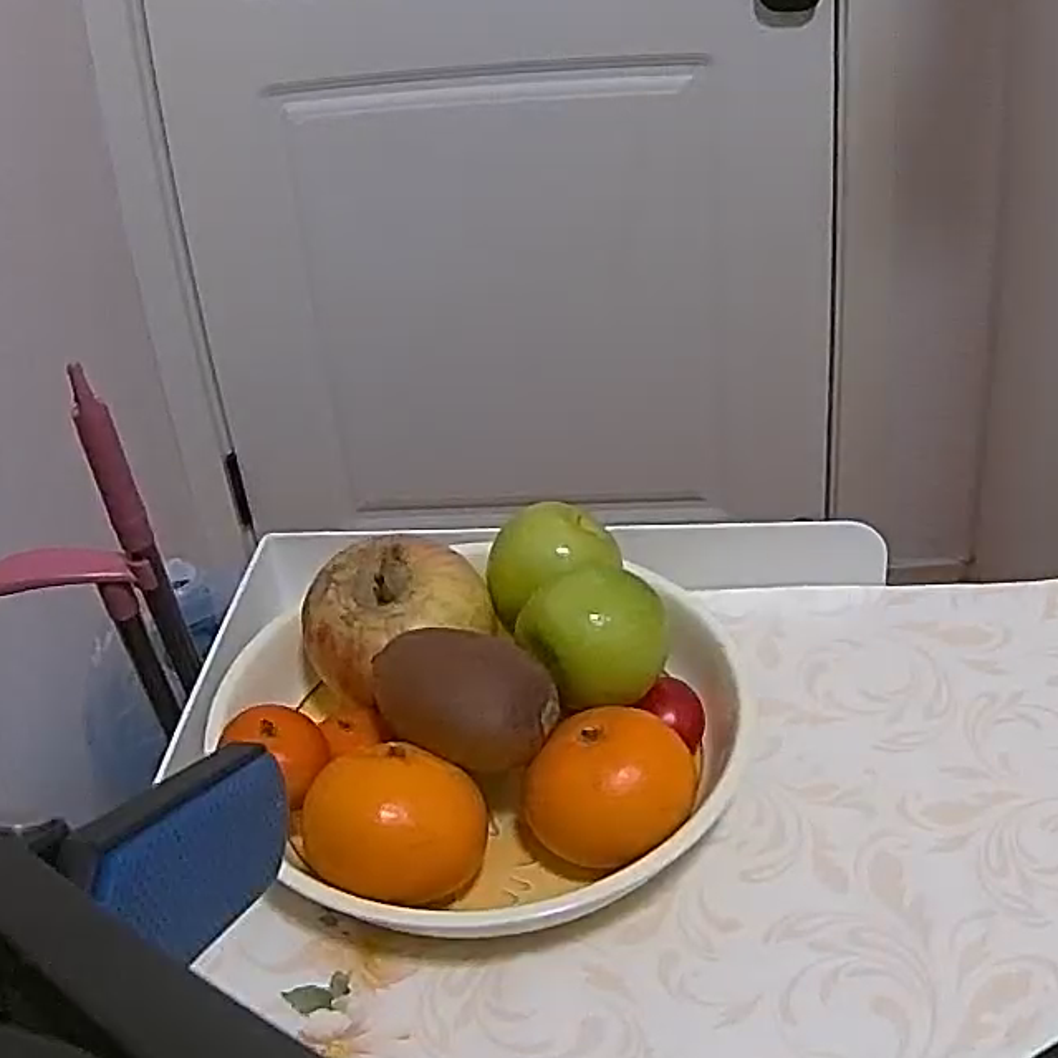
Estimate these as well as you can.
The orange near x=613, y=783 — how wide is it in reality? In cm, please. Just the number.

5.7

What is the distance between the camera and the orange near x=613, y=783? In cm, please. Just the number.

38.3

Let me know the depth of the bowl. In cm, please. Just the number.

39.1

